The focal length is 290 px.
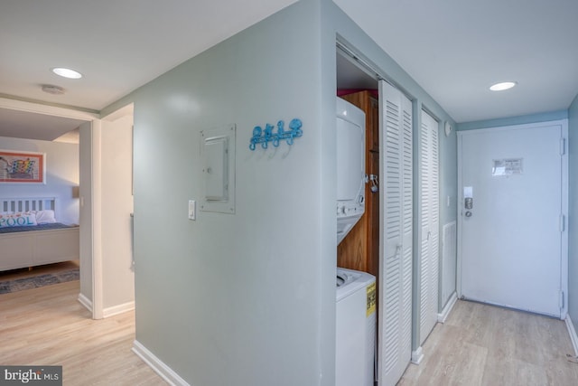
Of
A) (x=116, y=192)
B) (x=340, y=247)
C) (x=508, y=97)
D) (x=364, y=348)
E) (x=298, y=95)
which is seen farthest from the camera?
(x=116, y=192)

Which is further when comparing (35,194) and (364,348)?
(35,194)

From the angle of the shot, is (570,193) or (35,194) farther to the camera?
(35,194)

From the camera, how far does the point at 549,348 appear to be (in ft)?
7.64

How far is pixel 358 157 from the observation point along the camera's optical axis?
1562 millimetres

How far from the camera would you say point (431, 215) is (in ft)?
8.10

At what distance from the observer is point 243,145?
144 cm

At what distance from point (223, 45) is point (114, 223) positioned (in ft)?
7.59

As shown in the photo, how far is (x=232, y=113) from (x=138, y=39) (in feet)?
2.05

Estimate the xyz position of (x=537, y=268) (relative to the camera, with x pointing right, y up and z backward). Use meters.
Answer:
(2.52, -0.76, -2.93)

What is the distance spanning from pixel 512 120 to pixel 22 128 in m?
5.72

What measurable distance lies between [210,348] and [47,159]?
18.2 ft

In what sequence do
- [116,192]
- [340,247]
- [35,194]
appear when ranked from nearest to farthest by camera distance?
1. [340,247]
2. [116,192]
3. [35,194]

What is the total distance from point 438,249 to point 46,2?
315cm

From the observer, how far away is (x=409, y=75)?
197cm

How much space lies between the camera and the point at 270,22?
131 centimetres

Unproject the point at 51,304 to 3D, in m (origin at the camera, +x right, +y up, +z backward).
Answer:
(-2.68, -1.25, -3.25)

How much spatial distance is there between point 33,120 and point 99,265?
1.67 meters

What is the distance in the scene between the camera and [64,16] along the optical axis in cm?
131

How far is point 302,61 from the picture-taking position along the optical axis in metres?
1.19

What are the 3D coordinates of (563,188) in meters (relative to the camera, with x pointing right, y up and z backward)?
(2.65, 0.04, -2.79)

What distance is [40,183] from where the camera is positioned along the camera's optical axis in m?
5.20

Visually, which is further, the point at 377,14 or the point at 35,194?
the point at 35,194
